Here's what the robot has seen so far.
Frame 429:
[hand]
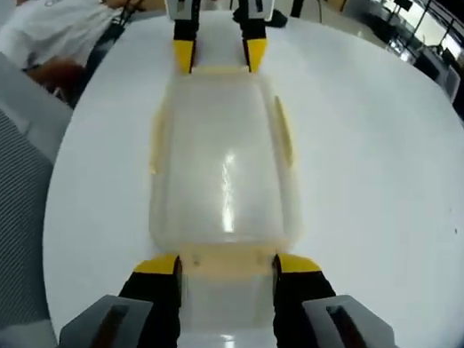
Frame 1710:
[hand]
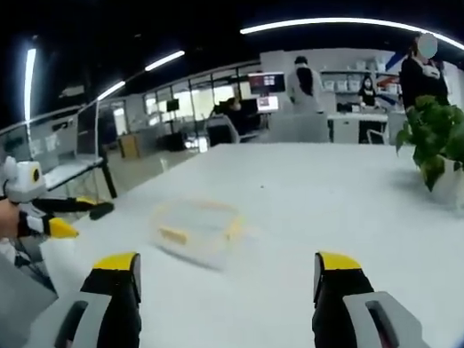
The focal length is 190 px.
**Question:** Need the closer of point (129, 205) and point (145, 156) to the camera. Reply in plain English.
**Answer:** Point (129, 205) is in front.

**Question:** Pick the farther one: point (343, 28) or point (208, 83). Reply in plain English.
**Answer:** Point (208, 83) is deeper.

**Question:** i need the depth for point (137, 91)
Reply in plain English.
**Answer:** The depth is 5101 millimetres.

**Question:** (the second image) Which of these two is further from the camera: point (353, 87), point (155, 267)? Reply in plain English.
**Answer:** Point (353, 87), I'd say.

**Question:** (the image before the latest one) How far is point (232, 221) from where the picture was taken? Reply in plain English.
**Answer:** Around 138 millimetres.

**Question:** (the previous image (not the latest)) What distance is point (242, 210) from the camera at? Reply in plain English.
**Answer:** 142 millimetres.

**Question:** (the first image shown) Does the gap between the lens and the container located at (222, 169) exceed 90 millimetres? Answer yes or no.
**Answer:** Yes

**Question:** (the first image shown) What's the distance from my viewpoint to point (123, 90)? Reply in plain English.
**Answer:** Depth: 184 millimetres.

